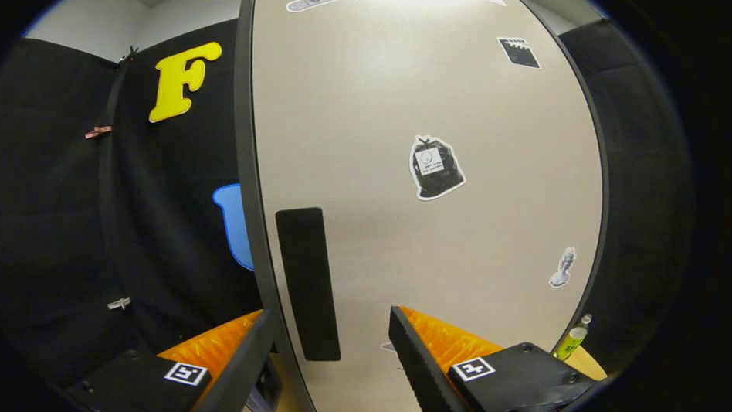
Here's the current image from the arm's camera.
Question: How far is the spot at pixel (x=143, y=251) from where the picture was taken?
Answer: 53.2 centimetres

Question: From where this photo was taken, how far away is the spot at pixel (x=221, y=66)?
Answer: 53.9 centimetres

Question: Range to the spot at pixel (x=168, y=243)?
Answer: 55.1 centimetres

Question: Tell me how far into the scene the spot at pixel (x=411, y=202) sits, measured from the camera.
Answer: 19.0 centimetres

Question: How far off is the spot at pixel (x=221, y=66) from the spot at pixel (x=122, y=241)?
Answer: 69.9 centimetres

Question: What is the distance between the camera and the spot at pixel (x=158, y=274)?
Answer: 54.8 centimetres

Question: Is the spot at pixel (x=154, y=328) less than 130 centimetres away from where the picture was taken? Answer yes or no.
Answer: yes

